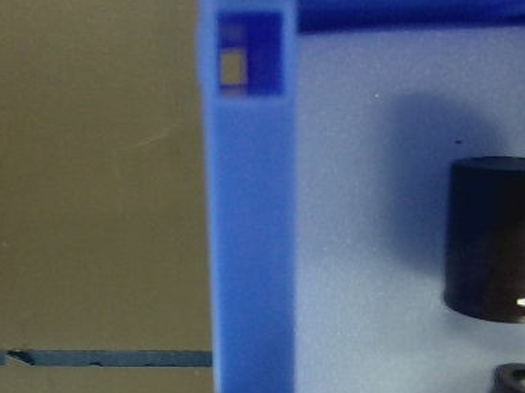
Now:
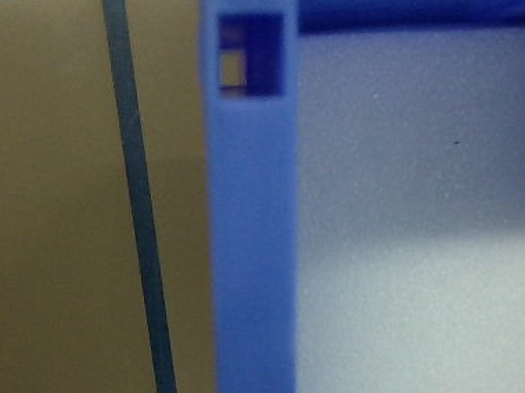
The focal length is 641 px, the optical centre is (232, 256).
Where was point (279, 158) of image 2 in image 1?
moved
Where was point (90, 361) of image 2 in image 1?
out of view
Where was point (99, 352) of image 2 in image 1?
out of view
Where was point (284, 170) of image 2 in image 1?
moved
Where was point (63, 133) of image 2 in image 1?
out of view
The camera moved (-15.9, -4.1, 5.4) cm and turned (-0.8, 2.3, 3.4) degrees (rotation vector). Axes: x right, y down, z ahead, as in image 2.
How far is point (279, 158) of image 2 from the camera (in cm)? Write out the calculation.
In image 1: it moved, so can't triangulate
Estimated depth: about 8.6 cm
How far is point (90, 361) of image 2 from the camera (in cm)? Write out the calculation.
In image 1: out of view, so can't triangulate
Estimated depth: about 33.2 cm
